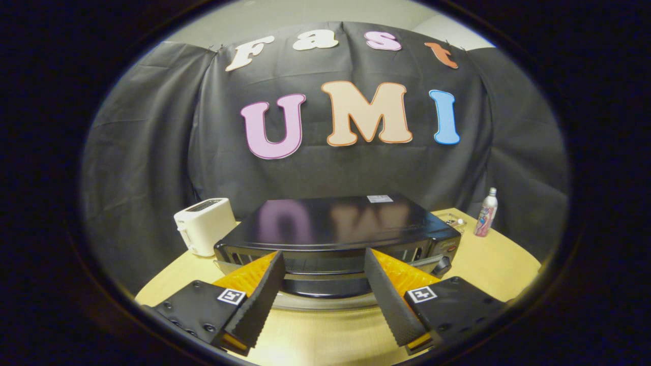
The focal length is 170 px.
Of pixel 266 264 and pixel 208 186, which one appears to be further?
pixel 208 186

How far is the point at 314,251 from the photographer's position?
0.166 metres

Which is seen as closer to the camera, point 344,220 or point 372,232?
point 372,232

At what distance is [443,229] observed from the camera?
183 mm

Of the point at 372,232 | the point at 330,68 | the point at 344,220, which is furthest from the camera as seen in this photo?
the point at 330,68

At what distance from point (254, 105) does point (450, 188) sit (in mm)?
1011

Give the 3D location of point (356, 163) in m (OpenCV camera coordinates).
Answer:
(0.107, -0.120, 0.645)

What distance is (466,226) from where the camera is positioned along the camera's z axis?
490 millimetres

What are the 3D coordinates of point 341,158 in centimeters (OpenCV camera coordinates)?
(4.8, -13.9, 64.2)

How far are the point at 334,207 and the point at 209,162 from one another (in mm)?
726

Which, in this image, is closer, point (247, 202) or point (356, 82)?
point (356, 82)

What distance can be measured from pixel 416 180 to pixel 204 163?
1016mm

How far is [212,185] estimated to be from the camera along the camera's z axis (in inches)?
27.16

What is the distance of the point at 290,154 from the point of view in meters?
0.643

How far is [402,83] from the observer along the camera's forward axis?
528 millimetres

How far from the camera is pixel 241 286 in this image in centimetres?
7.6

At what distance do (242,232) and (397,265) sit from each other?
0.197 meters

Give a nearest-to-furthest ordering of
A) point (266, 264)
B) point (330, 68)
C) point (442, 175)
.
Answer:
point (266, 264) → point (330, 68) → point (442, 175)

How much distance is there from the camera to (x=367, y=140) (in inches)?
24.11

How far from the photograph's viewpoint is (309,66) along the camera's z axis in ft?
1.720

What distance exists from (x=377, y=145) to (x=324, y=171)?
0.243m

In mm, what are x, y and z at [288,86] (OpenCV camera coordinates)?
(-172, -497, 556)

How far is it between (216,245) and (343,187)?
55.6 cm
